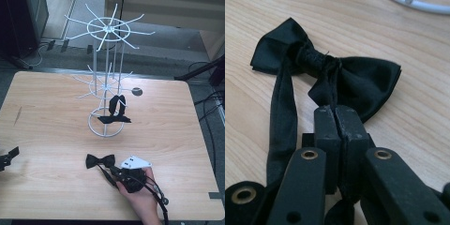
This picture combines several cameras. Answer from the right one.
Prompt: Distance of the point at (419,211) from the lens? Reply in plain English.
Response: 0.050 meters from the camera.

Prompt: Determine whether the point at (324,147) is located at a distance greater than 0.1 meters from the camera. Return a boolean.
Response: False

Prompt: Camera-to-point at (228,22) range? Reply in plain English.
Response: It's about 0.180 meters away.

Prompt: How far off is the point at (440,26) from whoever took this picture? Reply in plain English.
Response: I'd say 0.160 meters.

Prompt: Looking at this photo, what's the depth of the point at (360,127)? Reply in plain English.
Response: About 0.083 meters from the camera.

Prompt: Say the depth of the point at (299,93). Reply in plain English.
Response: Depth: 0.133 meters.

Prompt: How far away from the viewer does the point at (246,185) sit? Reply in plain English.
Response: Roughly 0.056 meters from the viewpoint.

